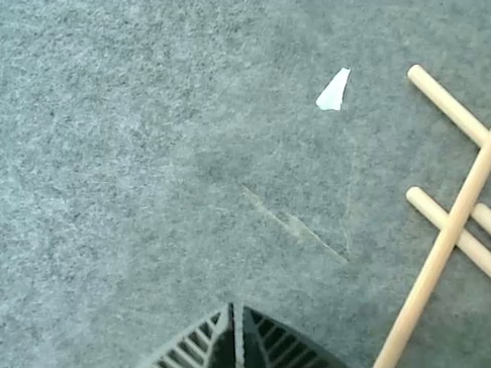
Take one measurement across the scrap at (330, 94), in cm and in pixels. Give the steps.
Real span ~ 1.3 cm
Opposite edges: (327, 110), (336, 73)
Apparent span = sqrt((336 - 327)**2 + (110 - 73)**2) = 38 px
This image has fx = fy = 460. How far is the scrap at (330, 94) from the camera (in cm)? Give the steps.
Distance from the camera = focal length * real span / apparent span = 460 * 1.3 / 38 = 15.7 cm
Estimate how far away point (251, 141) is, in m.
0.150
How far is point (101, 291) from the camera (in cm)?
14.8
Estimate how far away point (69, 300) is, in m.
0.148
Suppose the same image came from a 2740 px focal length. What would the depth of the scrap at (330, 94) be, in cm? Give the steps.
Distance from the camera = focal length * real span / apparent span = 2740 * 1.3 / 38 = 93.7 cm
